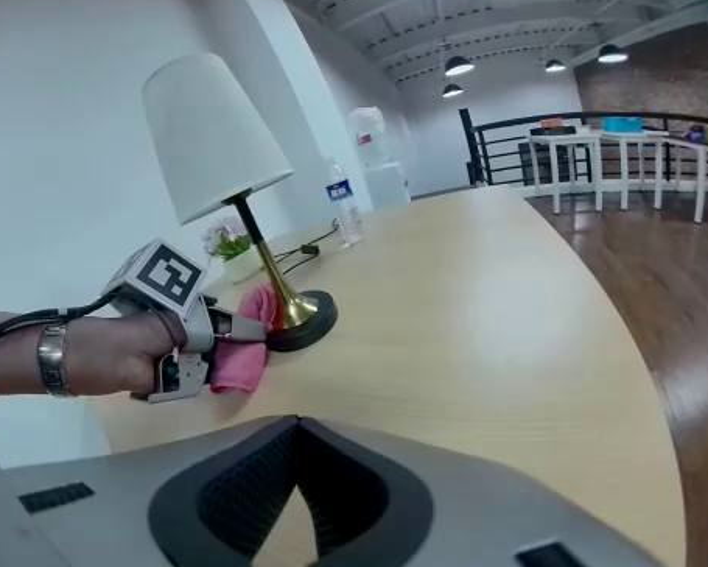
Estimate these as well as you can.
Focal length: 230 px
(1) Which has the larger distance to the camera, point column 241, row 278 or point column 207, row 162?
Solution: Point column 241, row 278.
(2) Which has the larger distance to the camera, point column 168, row 320 or point column 240, row 207?
Solution: Point column 240, row 207.
(3) How far are point column 136, row 298 and point column 207, row 162 from each other, in centimeters?
Solution: About 15.2 cm.
(4) Which of these two is further from the camera: point column 325, row 212, point column 136, row 298?
Solution: Point column 325, row 212.
(5) Work out how far point column 259, row 413 is from the camera's viewpoint. Use centimeters.
Solution: About 22.3 cm.
